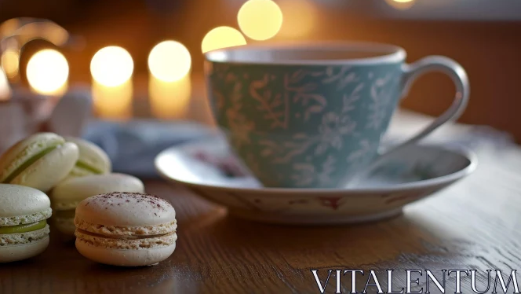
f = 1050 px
- Estimate the physical length of the teacup at column 316, row 106 from the picture. Tell me briefly.
- It's about 4.8 inches long.
- What's the overall length of the white saucer at column 315, row 203? Tell me briefly.
- I'd say 5.7 inches.
- Compute the depth of the white saucer at column 315, row 203 in camera coordinates. Tell me briefly.
- Maybe 18.4 inches.
